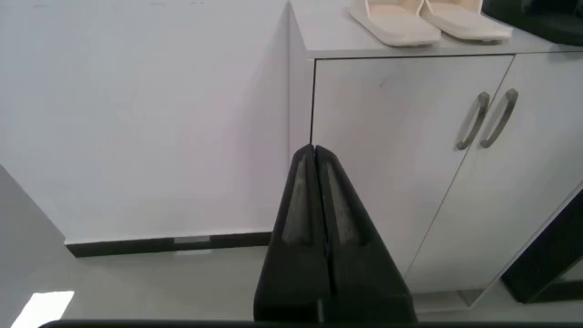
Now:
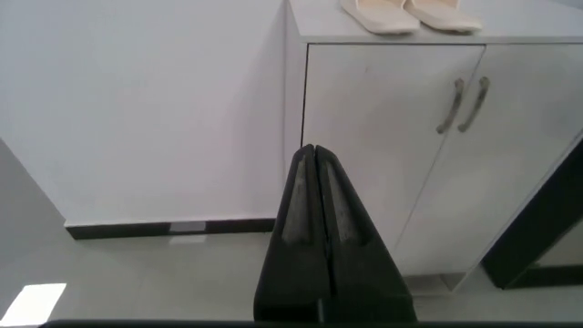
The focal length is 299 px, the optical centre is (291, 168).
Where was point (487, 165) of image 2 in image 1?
[512, 181]
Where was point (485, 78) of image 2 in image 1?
[512, 90]
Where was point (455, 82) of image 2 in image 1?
[479, 95]
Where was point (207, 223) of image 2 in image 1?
[211, 238]
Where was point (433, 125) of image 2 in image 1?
[452, 140]
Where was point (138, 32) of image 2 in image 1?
[133, 46]
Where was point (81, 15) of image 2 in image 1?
[72, 30]
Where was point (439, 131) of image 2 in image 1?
[459, 147]
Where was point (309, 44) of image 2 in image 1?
[316, 59]
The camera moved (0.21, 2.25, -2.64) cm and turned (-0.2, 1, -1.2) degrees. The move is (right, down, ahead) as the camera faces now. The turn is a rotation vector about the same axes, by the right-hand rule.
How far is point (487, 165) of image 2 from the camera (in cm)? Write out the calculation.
Same point in image 1: (512, 181)
Lens distortion: small
Without the rotation = (512, 181) rotated by (0.2, -1, 1.2) degrees = (504, 184)
Shift in y = 184 − 165 = 19 px
Pixels from centre = 184 − 168 = 16 px
Depth = (focal length × move down − pixels from centre × move ahead) / shift = (299 × 2.25 − 16 × (-2.64)) / 19 = (672.75 − (-42.24)) / 19 = 714.99 / 19 = 37.6 cm
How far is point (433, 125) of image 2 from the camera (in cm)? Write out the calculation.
Same point in image 1: (452, 140)
Lens distortion: small
Without the rotation = (452, 140) rotated by (0.2, -1, 1.2) degrees = (446, 143)
Shift in y = 143 − 125 = 18 px
Pixels from centre = 143 − 168 = -25 px
Depth = (focal length × move down − pixels from centre × move ahead) / shift = (299 × 2.25 − (-25) × (-2.64)) / 18 = (672.75 − 66) / 18 = 606.75 / 18 = 33.7 cm
